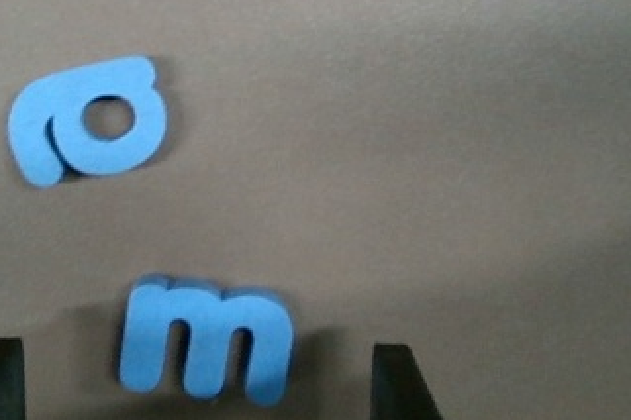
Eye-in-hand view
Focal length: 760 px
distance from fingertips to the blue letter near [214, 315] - 2 centimeters
